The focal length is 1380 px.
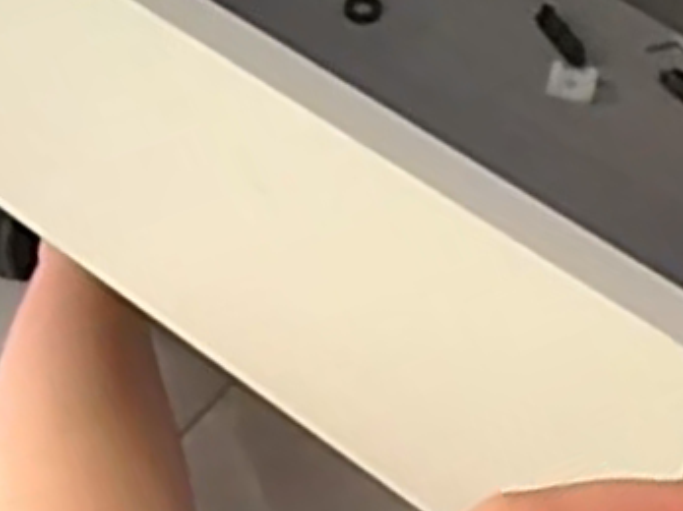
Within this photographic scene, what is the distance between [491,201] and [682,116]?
281 mm

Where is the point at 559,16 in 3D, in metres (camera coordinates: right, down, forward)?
(0.111, -0.121, 0.702)

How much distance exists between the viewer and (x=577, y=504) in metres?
0.206

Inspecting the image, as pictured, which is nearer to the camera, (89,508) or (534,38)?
(89,508)

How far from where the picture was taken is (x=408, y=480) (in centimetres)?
58.7

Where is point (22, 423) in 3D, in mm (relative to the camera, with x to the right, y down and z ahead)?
(-152, 80, 654)

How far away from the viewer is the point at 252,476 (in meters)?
0.850

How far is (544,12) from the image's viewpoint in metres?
0.703

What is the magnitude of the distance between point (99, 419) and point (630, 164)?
283 millimetres

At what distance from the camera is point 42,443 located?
2.115 ft

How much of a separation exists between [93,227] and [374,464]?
6.56 inches

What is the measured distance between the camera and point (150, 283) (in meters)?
0.625

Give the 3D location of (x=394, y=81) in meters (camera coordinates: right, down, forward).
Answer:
(0.026, -0.085, 0.676)

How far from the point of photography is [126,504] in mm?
634

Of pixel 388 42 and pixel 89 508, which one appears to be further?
pixel 388 42

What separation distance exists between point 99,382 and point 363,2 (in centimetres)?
23.3

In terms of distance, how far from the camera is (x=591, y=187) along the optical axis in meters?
0.660

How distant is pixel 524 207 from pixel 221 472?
0.469 meters

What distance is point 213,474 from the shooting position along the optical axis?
84.6cm

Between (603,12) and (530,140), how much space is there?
0.091 metres
